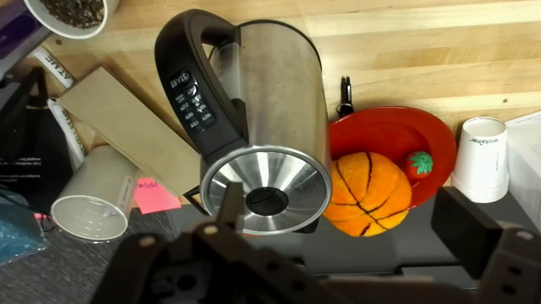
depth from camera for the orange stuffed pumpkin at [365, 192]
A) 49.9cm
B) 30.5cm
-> A)
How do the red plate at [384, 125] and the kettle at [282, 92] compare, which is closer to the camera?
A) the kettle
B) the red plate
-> A)
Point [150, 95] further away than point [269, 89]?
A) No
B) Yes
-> B)
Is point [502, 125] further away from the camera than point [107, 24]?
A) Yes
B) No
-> A)
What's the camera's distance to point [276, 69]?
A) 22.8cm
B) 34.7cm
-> B)
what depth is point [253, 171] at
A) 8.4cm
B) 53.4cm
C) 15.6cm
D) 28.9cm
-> D)
